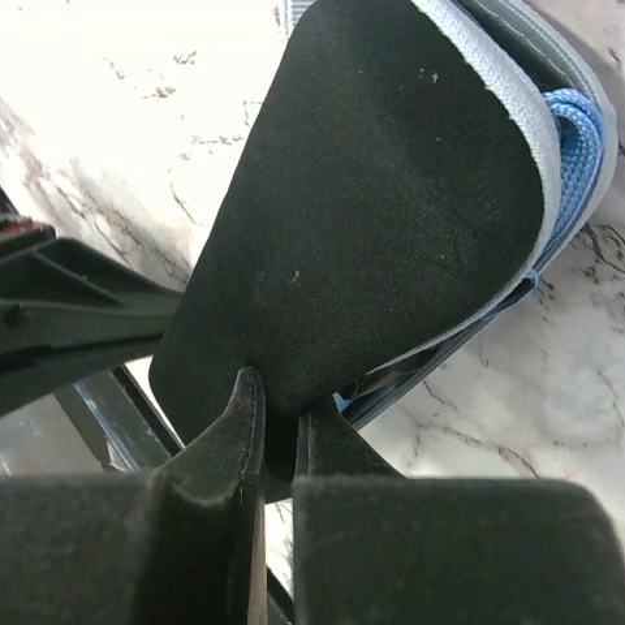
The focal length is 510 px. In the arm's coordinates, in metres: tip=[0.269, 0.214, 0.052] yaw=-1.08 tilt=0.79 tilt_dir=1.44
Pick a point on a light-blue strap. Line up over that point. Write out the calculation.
Light-blue strap: at (574, 137)
Going straight down, the gripper lands at: (377, 328)
Gap right in the image ≈ 0.058 m
Gap up in the image ≈ 0.071 m
Image right, in the arm's axes = (cos(yaw), sin(yaw)) = (cos(-1.08), sin(-1.08)) = (0.471, -0.882)
Image up, in the arm's axes = (-sin(yaw), cos(yaw)) = (0.882, 0.471)
Move = gap right * image right + gap up * image up = 0.058 * (0.471, -0.882) + 0.071 * (0.882, 0.471) = (0.090, -0.018) m
Goal = tip + move = (0.269, 0.214) + (0.090, -0.018) = (0.359, 0.196) m
Length of the move = sqrt(0.090^2 + (-0.018)^2) = 0.092 m
Lined up already (within 0.02 m)? 0.092 >= 0.02, so no
